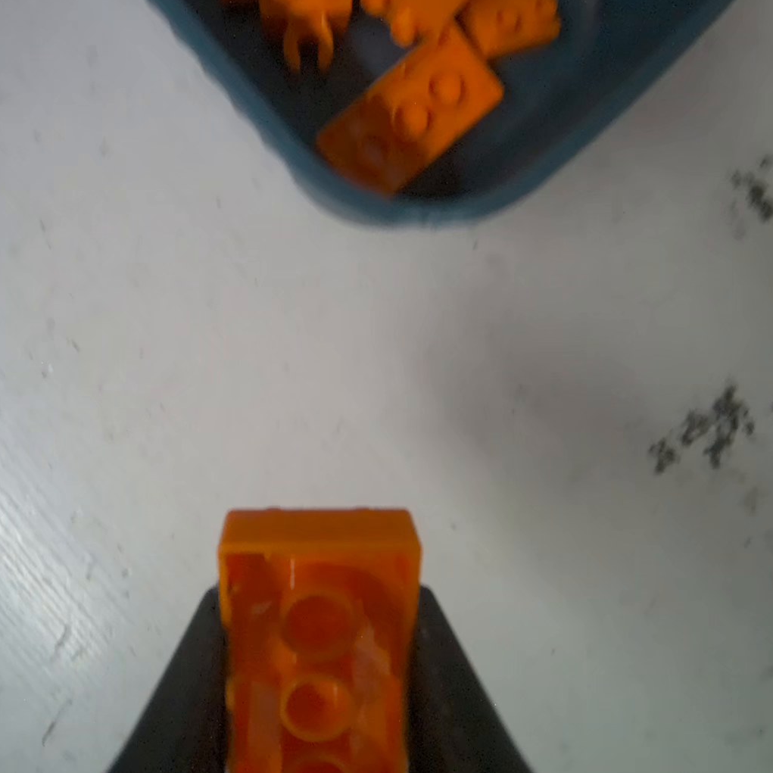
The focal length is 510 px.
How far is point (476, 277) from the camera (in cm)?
19.9
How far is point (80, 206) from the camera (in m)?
0.188
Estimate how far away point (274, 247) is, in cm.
19.3
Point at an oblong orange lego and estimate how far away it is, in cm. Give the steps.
Location: (321, 551)
Endpoints: (226, 646), (412, 646)
Size in pixels = 412 - 226 = 186 px
Physical size ~ 2.9 cm
Depth = focal length * physical size / size in pixels = 510 * 2.9 / 186 = 8.0 cm
